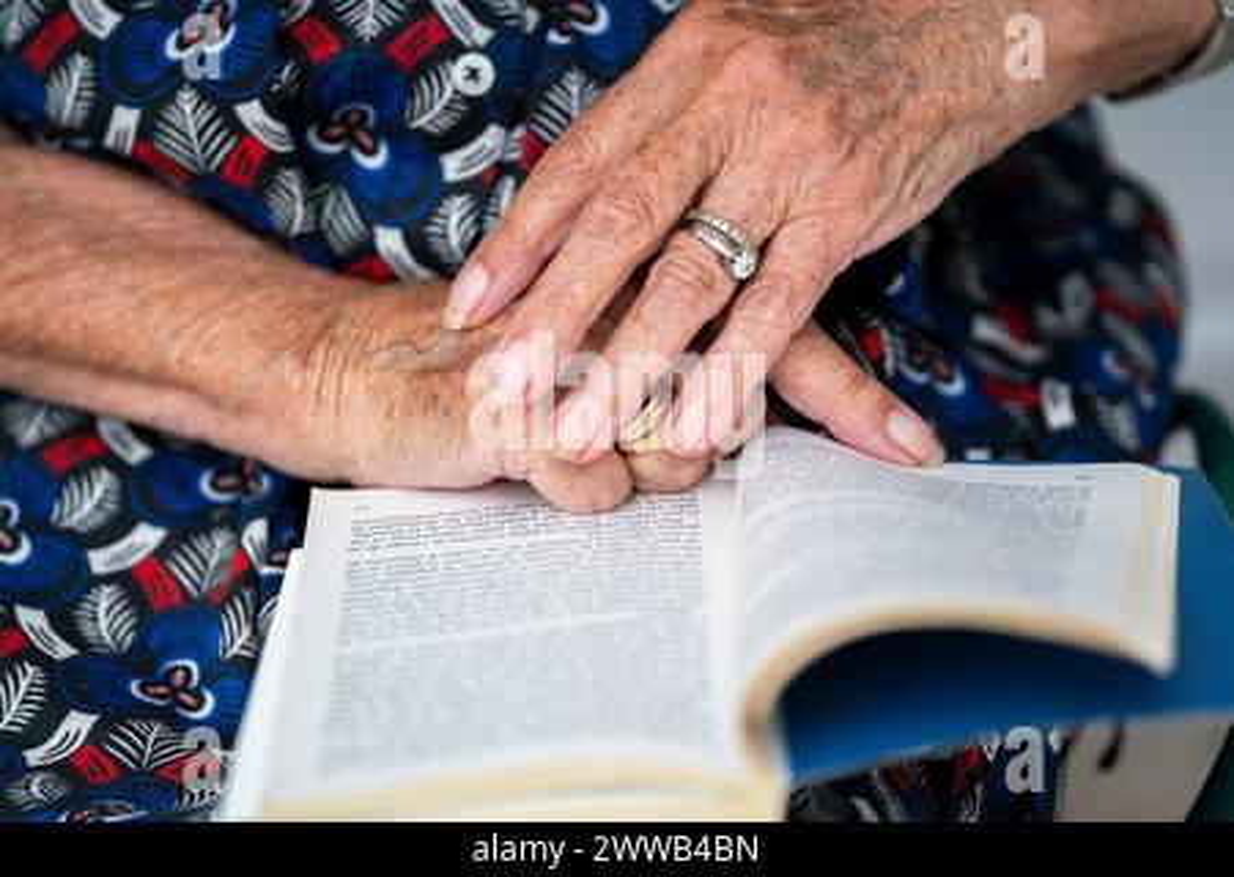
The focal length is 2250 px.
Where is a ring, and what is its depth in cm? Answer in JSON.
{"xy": [725, 242], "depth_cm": 56.9}
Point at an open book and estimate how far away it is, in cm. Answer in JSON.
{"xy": [664, 626], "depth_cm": 50.6}
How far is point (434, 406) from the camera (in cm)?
57.5
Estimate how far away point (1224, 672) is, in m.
0.491
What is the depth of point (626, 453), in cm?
56.2
